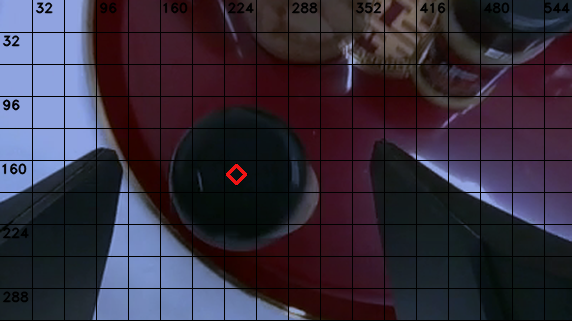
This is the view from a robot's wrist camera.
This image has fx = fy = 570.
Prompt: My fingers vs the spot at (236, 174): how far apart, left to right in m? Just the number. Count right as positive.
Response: -0.002

